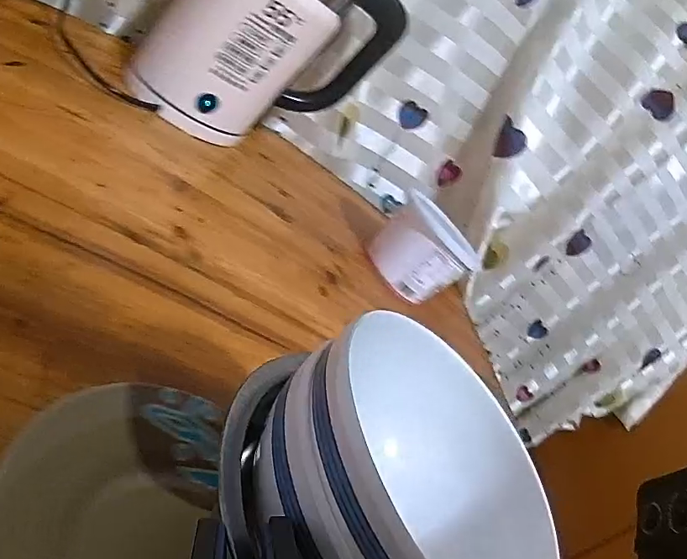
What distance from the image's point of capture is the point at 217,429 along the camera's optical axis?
201 millimetres

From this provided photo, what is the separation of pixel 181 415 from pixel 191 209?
216 millimetres

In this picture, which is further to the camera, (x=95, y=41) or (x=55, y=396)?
(x=95, y=41)

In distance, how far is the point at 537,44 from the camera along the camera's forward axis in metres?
0.674

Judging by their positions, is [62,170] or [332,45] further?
[332,45]

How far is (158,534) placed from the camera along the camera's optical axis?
159 mm

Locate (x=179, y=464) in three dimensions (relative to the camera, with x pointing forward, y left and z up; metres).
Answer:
(0.181, 0.062, -0.070)

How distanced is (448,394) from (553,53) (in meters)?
0.666

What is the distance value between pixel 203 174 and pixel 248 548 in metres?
0.361

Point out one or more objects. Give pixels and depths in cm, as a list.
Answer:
- heart-patterned curtain [624, 92]: 66.9 cm
- cream electric kettle [246, 50]: 43.5 cm
- pink-white yogurt cup [422, 251]: 54.9 cm

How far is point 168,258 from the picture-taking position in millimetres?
311

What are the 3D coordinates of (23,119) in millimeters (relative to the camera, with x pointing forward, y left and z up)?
(299, 211, 125)

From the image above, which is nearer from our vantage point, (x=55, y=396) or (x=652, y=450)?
(x=55, y=396)

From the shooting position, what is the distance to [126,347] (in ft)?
0.775

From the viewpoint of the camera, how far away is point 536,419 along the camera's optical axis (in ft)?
3.779

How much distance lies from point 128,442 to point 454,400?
4.89 inches

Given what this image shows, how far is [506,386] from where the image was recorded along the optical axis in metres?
1.171

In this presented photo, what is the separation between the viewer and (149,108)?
0.442m
